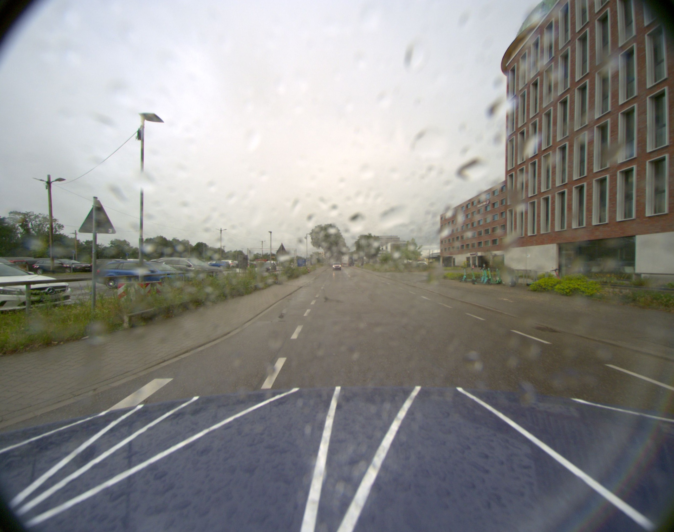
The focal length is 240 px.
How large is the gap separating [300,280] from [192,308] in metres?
15.4

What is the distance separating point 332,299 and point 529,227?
20209mm

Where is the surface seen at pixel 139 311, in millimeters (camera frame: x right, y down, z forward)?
(-5119, 1103, 6088)

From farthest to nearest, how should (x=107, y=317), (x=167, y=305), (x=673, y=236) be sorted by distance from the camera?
(x=673, y=236) > (x=167, y=305) > (x=107, y=317)

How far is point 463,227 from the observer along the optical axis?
7451 centimetres

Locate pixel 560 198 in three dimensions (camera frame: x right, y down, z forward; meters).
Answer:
(16.79, -5.33, 17.90)

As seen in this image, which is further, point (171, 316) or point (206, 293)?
point (206, 293)

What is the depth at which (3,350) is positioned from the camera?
4.05 m

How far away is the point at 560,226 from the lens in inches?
706

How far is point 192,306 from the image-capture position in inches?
301

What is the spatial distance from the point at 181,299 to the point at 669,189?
2240 centimetres

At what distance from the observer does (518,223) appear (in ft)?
72.7

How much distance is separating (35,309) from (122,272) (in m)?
6.78

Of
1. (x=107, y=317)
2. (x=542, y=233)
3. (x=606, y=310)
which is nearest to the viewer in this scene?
(x=107, y=317)

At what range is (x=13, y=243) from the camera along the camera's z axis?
257 feet

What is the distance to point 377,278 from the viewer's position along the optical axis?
30547 mm

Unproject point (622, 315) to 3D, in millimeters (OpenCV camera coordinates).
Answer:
(9839, 1612, 8184)

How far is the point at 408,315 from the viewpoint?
784 cm

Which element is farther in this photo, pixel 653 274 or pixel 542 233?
pixel 542 233

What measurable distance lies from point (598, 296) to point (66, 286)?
1915cm

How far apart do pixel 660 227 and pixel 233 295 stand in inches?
835

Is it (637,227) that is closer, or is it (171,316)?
(171,316)

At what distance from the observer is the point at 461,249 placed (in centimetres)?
7539
